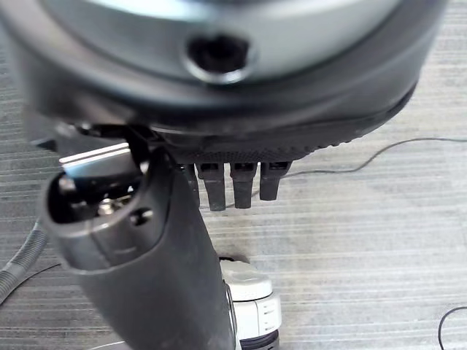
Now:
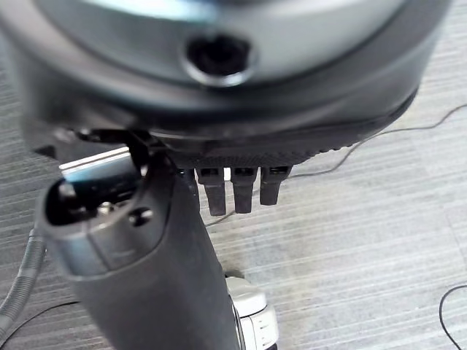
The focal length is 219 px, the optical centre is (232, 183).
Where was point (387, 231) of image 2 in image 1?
[400, 240]
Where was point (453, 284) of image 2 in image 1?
[457, 303]
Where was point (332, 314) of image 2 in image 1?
[330, 312]
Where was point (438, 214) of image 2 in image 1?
[455, 231]
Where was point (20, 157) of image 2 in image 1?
hidden
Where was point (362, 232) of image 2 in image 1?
[374, 237]
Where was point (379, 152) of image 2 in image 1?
[406, 159]
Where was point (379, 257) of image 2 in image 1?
[387, 265]
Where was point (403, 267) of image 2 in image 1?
[409, 279]
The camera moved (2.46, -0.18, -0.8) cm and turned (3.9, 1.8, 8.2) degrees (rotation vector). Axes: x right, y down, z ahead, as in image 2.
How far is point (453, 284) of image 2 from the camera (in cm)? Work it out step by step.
Same point in image 1: (457, 303)
Lens distortion: too large to triangulate
Estimated depth ≈ 48.8 cm
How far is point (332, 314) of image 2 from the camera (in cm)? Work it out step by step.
Same point in image 1: (330, 312)
Lens distortion: small
With the camera's turn undone = (330, 312) rotated by (-3.9, -1.8, -8.2) degrees = (345, 315)
Parallax in x = 345 - 332 = 13 px
Pixels from centre = 345 - 232 = 113 px
Depth = (focal length × move right - pixels from centre × move ahead) / parallax = (219 × 2.46 - 113 × (-0.8)) / 13 = (538.74 - (-90.4)) / 13 = 629.14 / 13 = 48.4 cm
